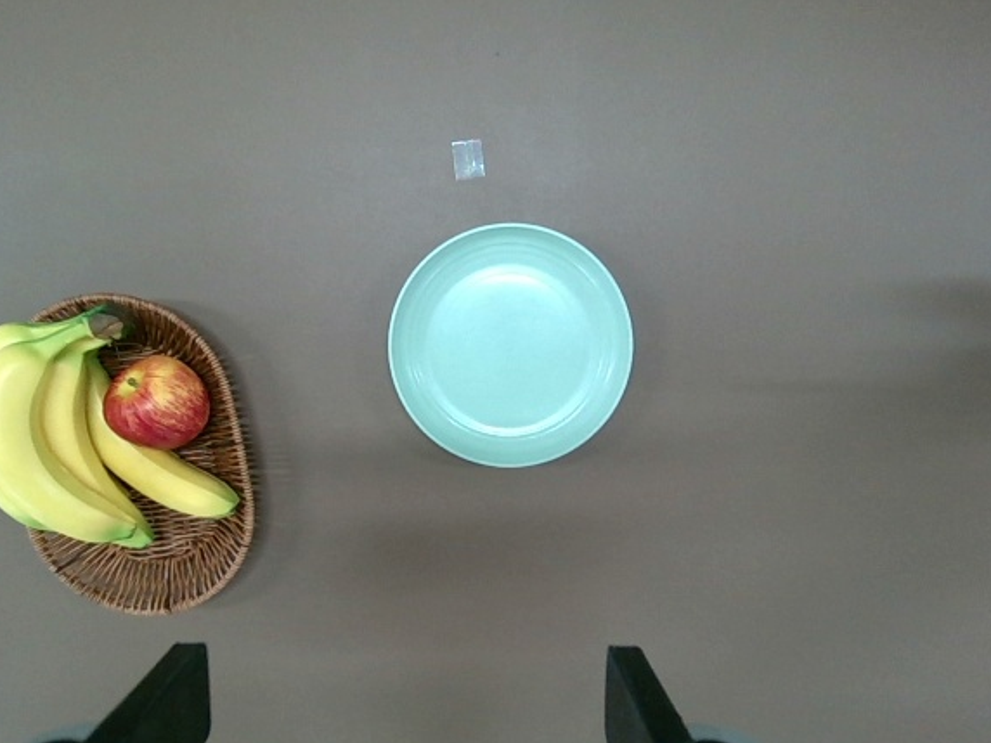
The planar move that aligns the end effector with the mint-green plate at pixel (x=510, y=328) is 0.058 metres to the right and 0.092 metres up.
The depth of the mint-green plate is 0.558 metres.
